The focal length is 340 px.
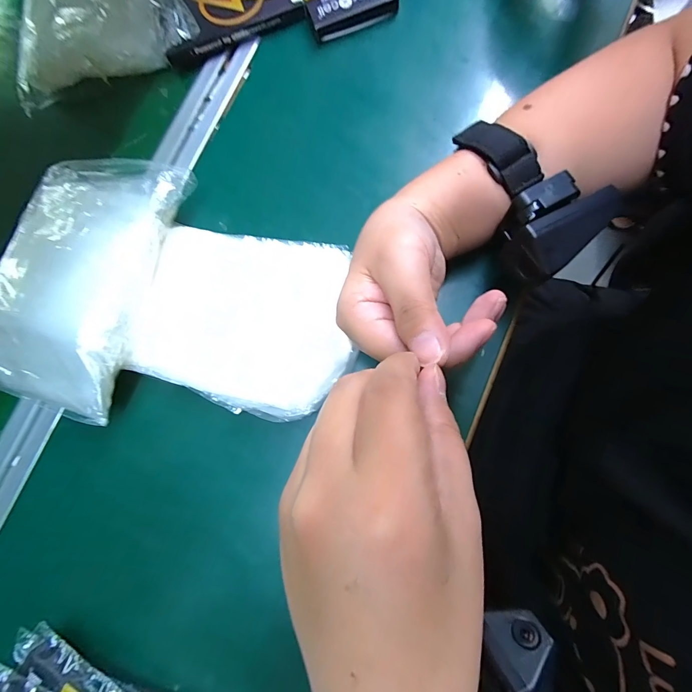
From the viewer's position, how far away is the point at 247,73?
1.041 feet

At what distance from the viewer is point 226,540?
246 millimetres

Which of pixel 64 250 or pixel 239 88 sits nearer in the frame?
pixel 64 250

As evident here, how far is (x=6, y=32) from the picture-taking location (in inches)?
14.45

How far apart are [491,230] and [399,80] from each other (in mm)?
179

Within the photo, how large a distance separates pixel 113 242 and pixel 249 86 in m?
0.20

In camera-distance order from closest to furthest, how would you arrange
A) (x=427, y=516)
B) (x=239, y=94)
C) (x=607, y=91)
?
(x=427, y=516)
(x=607, y=91)
(x=239, y=94)

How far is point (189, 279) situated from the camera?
0.877 ft

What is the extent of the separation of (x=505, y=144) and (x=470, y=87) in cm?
13.2

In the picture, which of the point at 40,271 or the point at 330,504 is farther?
the point at 40,271

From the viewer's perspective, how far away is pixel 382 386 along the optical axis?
115mm

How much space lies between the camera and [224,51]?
0.32m

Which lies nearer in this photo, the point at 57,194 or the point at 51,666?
the point at 51,666

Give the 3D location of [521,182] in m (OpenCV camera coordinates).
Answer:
(0.102, -0.096, 0.198)

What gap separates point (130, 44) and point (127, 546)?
1.357ft

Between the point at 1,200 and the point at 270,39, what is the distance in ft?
1.90

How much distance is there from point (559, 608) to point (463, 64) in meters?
0.40

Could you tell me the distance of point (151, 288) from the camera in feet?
0.83

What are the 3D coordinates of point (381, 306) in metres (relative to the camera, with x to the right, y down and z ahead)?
(0.018, -0.020, 0.172)

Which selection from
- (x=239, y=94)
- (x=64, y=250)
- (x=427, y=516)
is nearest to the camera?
(x=427, y=516)

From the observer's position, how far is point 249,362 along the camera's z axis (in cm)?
24.7

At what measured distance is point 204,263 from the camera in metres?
0.27

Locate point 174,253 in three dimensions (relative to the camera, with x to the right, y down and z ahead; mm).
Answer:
(-135, -73, 267)
